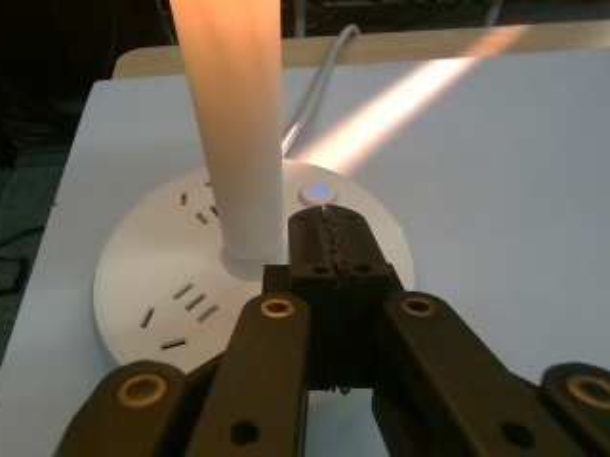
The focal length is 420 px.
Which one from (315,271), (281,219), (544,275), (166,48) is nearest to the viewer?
(315,271)

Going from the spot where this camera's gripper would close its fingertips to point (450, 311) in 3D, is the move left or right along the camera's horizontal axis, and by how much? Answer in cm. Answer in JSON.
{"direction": "right", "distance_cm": 2.2}

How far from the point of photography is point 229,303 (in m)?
0.14

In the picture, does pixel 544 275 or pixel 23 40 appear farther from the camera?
pixel 23 40

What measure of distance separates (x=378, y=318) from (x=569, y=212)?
18.4 cm

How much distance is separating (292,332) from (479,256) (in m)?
0.15

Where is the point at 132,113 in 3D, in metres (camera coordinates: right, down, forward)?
(-0.114, -0.076, 0.268)

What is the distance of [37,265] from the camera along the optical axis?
18.6 cm

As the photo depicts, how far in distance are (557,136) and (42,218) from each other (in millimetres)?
1201

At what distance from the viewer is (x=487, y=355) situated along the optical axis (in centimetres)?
6.2

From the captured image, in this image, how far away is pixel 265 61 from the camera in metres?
0.09

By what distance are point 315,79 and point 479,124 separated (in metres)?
0.11

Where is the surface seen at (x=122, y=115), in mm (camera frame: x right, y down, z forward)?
(-120, -75, 266)

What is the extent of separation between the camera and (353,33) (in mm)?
383

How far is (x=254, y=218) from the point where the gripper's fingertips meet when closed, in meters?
0.03

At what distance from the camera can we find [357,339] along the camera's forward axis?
0.08 meters

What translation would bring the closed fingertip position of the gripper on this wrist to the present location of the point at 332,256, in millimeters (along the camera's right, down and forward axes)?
(2, -2, -26)

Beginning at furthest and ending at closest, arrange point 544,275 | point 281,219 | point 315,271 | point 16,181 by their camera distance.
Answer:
1. point 16,181
2. point 544,275
3. point 281,219
4. point 315,271

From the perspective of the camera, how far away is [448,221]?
0.21 m

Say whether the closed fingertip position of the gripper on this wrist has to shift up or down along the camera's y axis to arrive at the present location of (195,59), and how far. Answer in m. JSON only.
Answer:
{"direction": "up", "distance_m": 0.045}

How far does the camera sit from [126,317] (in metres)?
0.14

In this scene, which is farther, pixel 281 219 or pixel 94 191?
pixel 94 191

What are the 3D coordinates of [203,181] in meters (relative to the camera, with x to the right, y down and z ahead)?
(-0.045, -0.021, 0.180)

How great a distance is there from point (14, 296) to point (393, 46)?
99.6 cm

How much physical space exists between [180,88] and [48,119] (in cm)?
111.0

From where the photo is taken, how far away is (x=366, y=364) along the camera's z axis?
0.08m

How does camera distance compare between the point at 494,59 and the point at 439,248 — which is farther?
the point at 494,59
